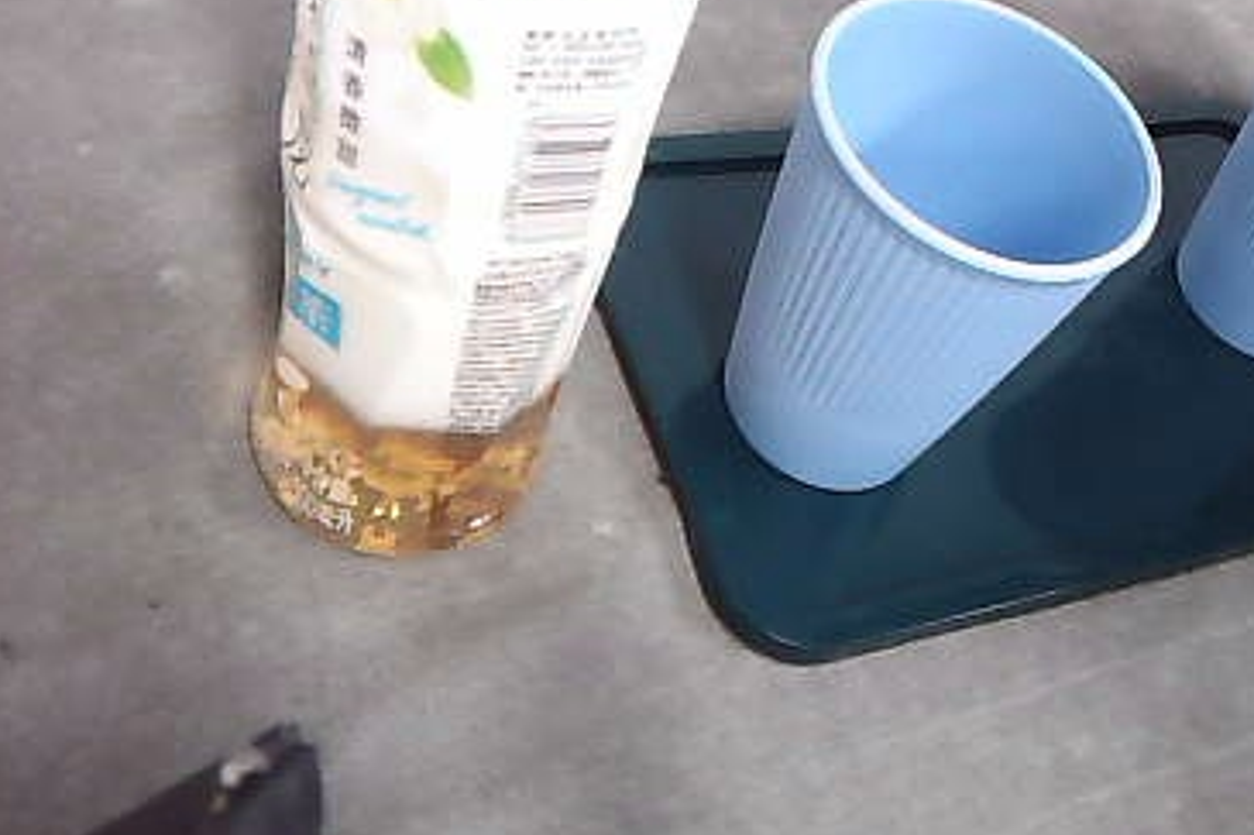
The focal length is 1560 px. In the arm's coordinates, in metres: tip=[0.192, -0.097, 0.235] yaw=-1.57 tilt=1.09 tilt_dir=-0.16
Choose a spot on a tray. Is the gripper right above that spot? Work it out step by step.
Tray: pixel (1114, 520)
Where the gripper would land: below the picture
Error right in the picture ≈ 0.138 m
Error up in the picture ≈ 0.197 m
Picture right, in the arm's axes = (cos(yaw), sin(yaw)) = (cos(-1.57), sin(-1.57)) = (0.001, -1.000)
Picture up, in the arm's axes = (-sin(yaw), cos(yaw)) = (1.000, 0.001)
Move = error right · picture right + error up · picture up = 0.138 · (0.001, -1.000) + 0.197 · (1.000, 0.001) = (0.197, -0.138) m
Target = tip + move = (0.192, -0.097) + (0.197, -0.138) = (0.389, -0.235) m
Distance to move = √(0.197² + (-0.138)²) = 0.241 m
Lined up (within 0.02 m)? 0.241 ≥ 0.02, so no
